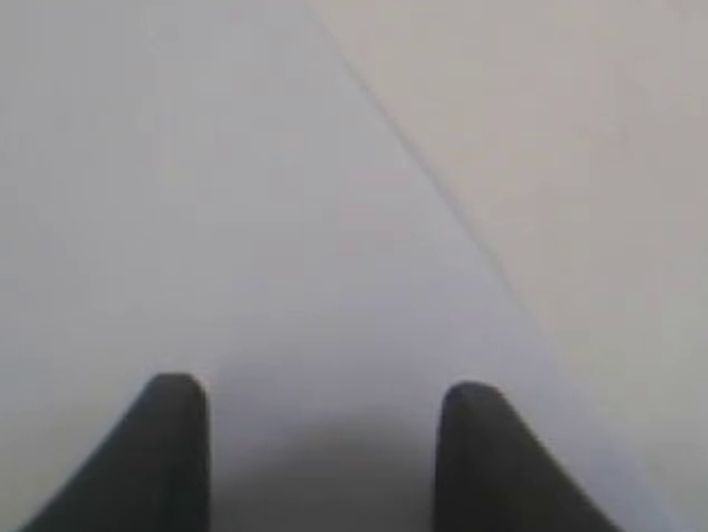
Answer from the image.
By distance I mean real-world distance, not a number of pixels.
I want to know how far point <164, 251> is from point <682, 311>. No need to be exact. Don't use digits.
six centimetres
how far point <662, 325> from point <322, 300>
No need to be exact. Don't use digits.
four centimetres
What distance is there between point <624, 282> and point <615, 213>? No need to be exact. Don't use digits.
one centimetre
